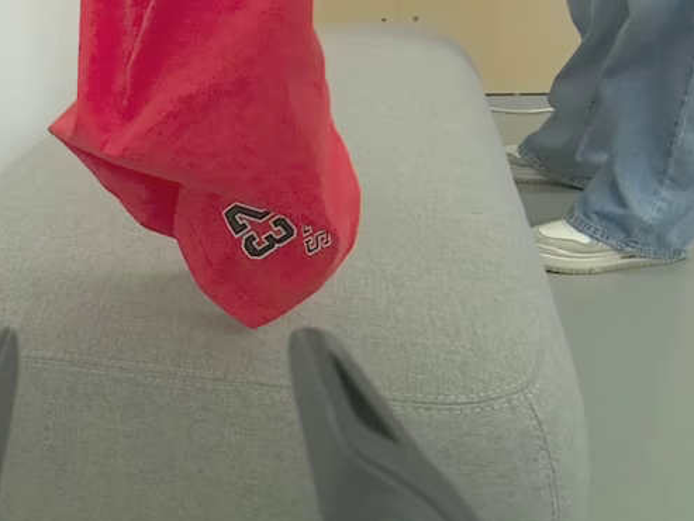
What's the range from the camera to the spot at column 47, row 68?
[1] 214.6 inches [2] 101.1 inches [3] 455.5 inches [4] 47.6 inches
4
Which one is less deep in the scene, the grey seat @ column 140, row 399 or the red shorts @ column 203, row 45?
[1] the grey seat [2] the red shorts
2
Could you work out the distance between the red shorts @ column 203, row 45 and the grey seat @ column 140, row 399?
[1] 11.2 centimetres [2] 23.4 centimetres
2
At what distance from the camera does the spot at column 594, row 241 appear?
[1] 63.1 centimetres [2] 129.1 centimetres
2
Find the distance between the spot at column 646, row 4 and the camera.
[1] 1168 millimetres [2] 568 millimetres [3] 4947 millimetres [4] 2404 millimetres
1
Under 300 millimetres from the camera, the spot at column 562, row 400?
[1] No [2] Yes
1
